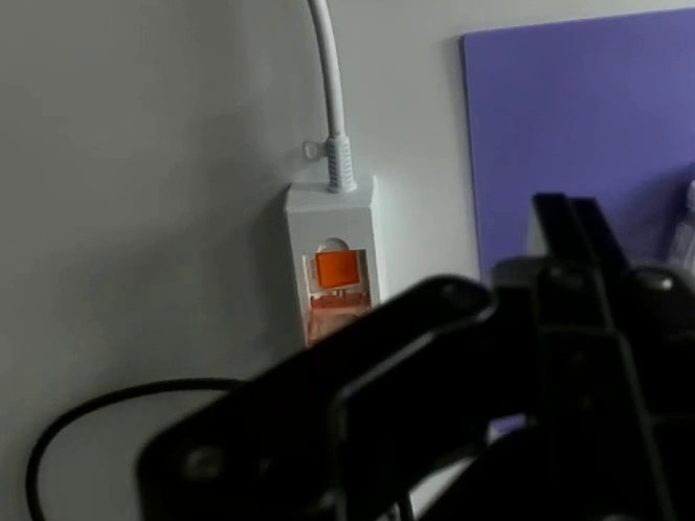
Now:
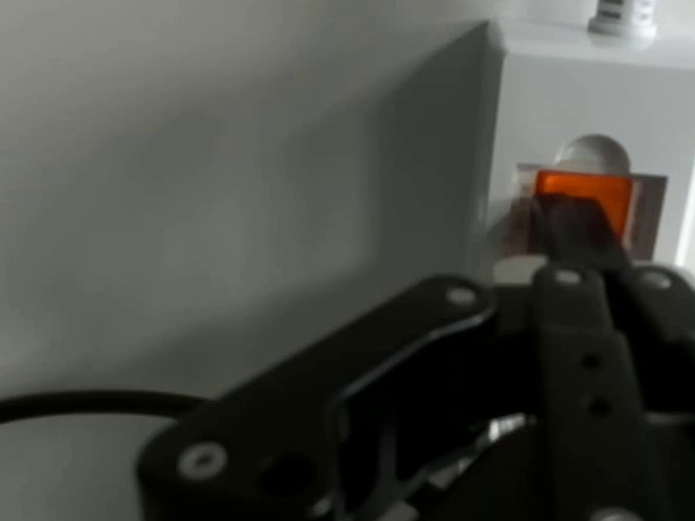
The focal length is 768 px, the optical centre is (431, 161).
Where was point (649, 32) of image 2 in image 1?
[353, 188]
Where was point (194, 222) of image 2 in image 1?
[173, 295]
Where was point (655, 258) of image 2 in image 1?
[370, 281]
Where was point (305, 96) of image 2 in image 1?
[215, 229]
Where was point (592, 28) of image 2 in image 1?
[328, 190]
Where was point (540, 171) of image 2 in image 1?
[315, 253]
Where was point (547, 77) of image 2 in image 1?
[307, 219]
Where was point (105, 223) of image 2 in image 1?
[129, 303]
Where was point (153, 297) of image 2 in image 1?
[159, 334]
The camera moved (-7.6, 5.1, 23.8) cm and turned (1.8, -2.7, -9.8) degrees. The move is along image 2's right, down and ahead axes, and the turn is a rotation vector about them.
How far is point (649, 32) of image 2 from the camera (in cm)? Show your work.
Match in image 1: (353, 188)
Lens distortion: small
With the camera's turn undone = (353, 188) rotated by (-1.8, 2.7, 9.8) degrees = (384, 201)
Shift in x = 384 - 649 = -265 px
Pixels from centre = 384 - 431 = -47 px
Depth = (focal length · move right - pixels from centre · move ahead) / shift = (768 · (-7.6) - (-47) · 23.8) / (-265) = (-5836.8 - (-1118.6)) / (-265) = -4718.2 / (-265) = 17.8 cm
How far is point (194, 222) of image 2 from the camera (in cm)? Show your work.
Match in image 1: (173, 295)
Lens distortion: small
With the camera's turn undone = (173, 295) rotated by (-1.8, 2.7, 9.8) degrees = (191, 275)
Shift in y = 275 - 222 = 53 px
Pixels from centre = 275 - 161 = 114 px
Depth = (focal length · move down - pixels from centre · move ahead) / shift = (768 · 5.1 - 114 · 23.8) / 53 = (3916.8 - 2713.2) / 53 = 1203.6 / 53 = 22.7 cm
